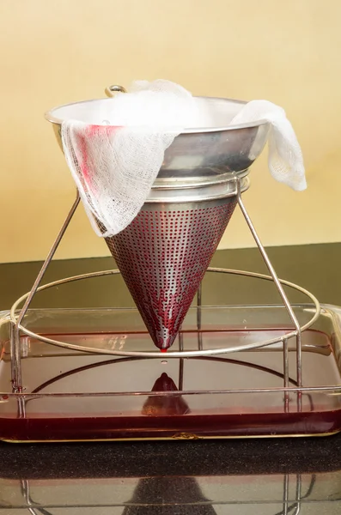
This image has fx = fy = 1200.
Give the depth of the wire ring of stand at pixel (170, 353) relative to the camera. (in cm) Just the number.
101.2
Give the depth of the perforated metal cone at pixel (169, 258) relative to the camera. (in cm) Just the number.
104.2
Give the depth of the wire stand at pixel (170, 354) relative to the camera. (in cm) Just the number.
100.7
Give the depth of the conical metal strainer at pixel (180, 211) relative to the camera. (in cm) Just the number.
101.2
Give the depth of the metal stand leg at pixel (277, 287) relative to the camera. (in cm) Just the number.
102.3
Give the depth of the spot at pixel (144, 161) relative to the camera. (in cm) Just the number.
95.4
